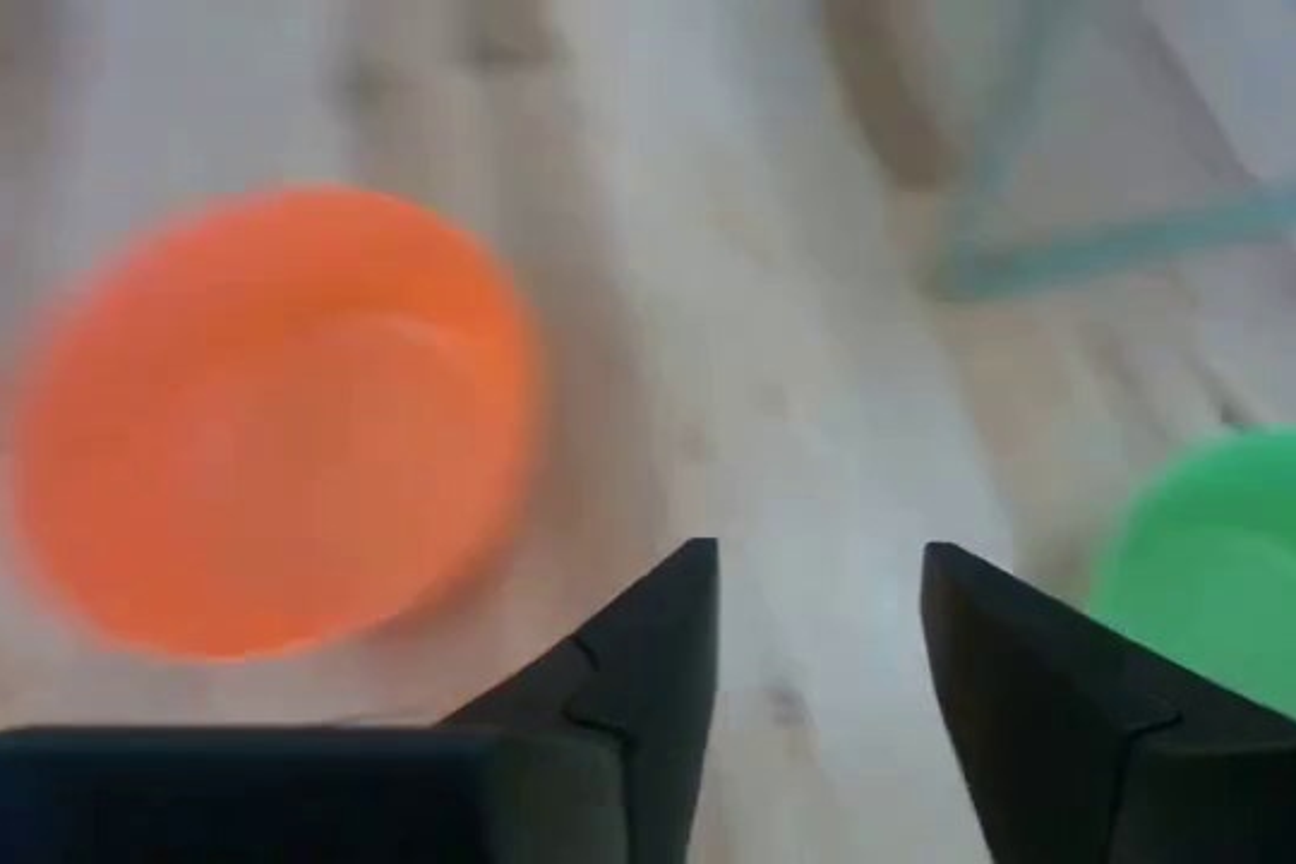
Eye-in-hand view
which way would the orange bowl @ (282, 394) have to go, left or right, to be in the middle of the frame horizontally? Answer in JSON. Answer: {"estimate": "right"}
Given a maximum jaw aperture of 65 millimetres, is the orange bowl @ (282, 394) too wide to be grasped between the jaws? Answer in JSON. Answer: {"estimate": true}
